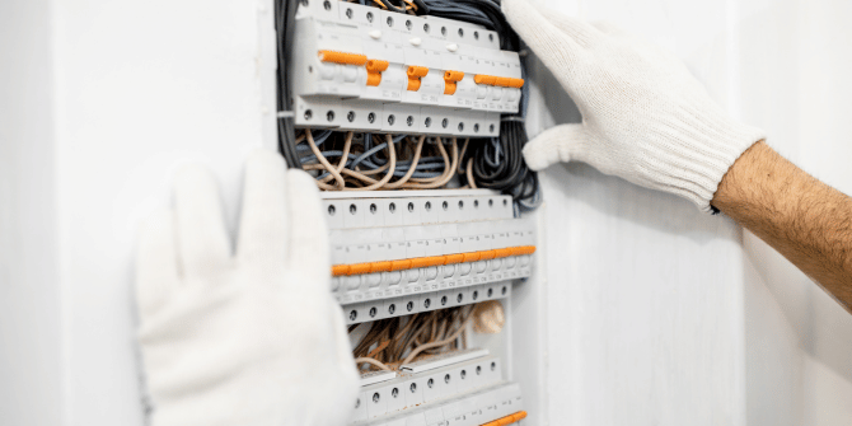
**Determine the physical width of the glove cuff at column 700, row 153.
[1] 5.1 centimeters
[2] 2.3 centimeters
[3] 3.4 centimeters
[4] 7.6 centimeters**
[4]

